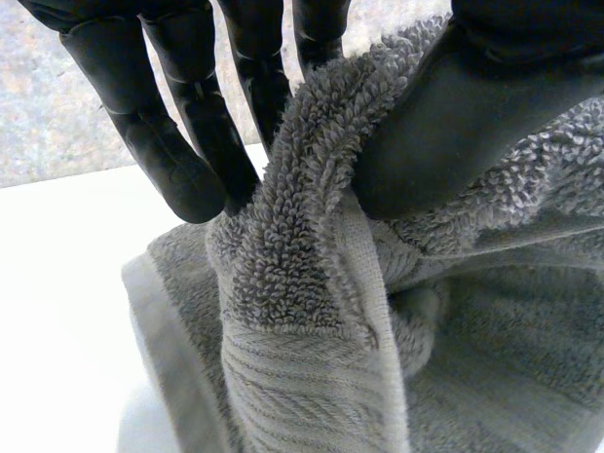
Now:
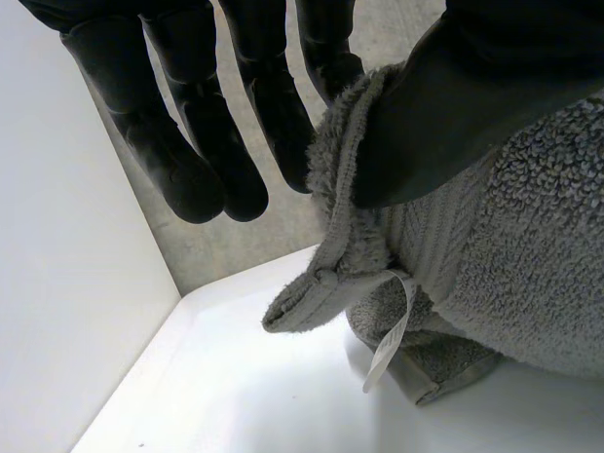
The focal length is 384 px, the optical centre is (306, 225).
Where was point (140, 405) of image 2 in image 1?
out of view
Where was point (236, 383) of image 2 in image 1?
out of view
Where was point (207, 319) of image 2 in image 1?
out of view
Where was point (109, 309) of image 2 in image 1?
out of view
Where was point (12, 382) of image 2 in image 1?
out of view
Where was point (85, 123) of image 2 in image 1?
out of view
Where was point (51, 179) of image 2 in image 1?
out of view
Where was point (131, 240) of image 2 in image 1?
out of view
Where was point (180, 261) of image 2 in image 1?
out of view
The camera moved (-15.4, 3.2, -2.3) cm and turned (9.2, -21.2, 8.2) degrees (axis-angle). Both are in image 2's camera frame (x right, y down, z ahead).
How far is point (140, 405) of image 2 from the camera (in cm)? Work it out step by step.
In image 1: out of view, so can't triangulate
Depth by eye ≈ 38.5 cm
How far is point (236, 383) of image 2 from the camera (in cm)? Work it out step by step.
In image 1: out of view, so can't triangulate
Depth by eye ≈ 36.1 cm
